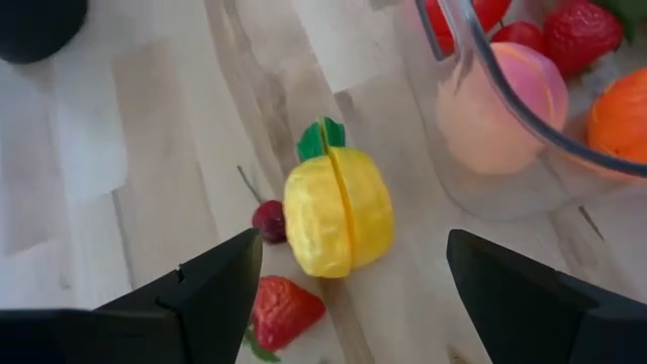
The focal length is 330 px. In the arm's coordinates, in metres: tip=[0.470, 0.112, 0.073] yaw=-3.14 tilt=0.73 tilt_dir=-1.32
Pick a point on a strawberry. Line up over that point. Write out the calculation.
Strawberry: at (284, 312)
Where the gripper would land: (365, 252)
Gap right in the image ≈ -0.036 m
Gap up in the image ≈ -0.023 m
Image right, in the arm's axes = (cos(yaw), sin(yaw)) = (cos(-3.14), sin(-3.14)) = (-1.000, -0.002)
Image up, in the arm's axes = (-sin(yaw), cos(yaw)) = (0.002, -1.000)
Move = gap right * image right + gap up * image up = -0.036 * (-1.000, -0.002) + (-0.023) * (0.002, -1.000) = (0.036, 0.023) m
Goal = tip + move = (0.470, 0.112) + (0.036, 0.023) = (0.506, 0.135) m
Distance to move = sqrt(0.036^2 + 0.023^2) = 0.043 m
Lined up already (within 0.02 m)? 0.043 >= 0.02, so no
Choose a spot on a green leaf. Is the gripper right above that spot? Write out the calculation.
Green leaf: at (321, 139)
Where the gripper would land: (365, 252)
Gap right in the image ≈ -0.019 m
Gap up in the image ≈ 0.055 m
Image right, in the arm's axes = (cos(yaw), sin(yaw)) = (cos(-3.14), sin(-3.14)) = (-1.000, -0.002)
Image up, in the arm's axes = (-sin(yaw), cos(yaw)) = (0.002, -1.000)
Move = gap right * image right + gap up * image up = -0.019 * (-1.000, -0.002) + 0.055 * (0.002, -1.000) = (0.019, -0.055) m
Goal = tip + move = (0.470, 0.112) + (0.019, -0.055) = (0.489, 0.057) m
Distance to move = sqrt(0.019^2 + (-0.055)^2) = 0.058 m
Lined up (within 0.02 m)? 0.058 >= 0.02, so no
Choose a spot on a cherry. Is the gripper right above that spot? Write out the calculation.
Cherry: at (270, 221)
Where the gripper would land: (365, 252)
Gap right in the image ≈ -0.046 m
Gap up in the image ≈ 0.018 m
Image right, in the arm's axes = (cos(yaw), sin(yaw)) = (cos(-3.14), sin(-3.14)) = (-1.000, -0.002)
Image up, in the arm's axes = (-sin(yaw), cos(yaw)) = (0.002, -1.000)
Move = gap right * image right + gap up * image up = -0.046 * (-1.000, -0.002) + 0.018 * (0.002, -1.000) = (0.046, -0.018) m
Goal = tip + move = (0.470, 0.112) + (0.046, -0.018) = (0.516, 0.094) m
Distance to move = sqrt(0.046^2 + (-0.018)^2) = 0.049 m
Lined up (within 0.02 m)? 0.049 >= 0.02, so no
